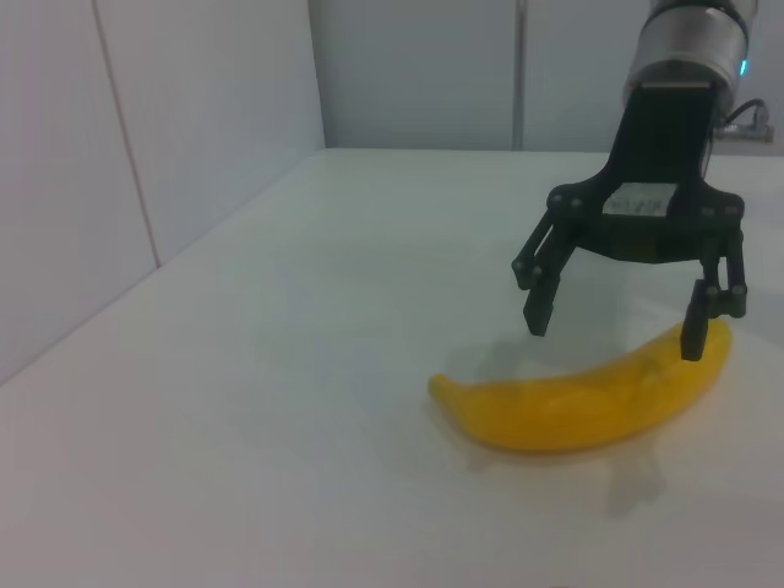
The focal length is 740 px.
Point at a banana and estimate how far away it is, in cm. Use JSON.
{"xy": [576, 410], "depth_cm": 38.0}
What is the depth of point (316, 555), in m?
0.337
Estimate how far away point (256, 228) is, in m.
0.700
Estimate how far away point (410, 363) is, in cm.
47.2
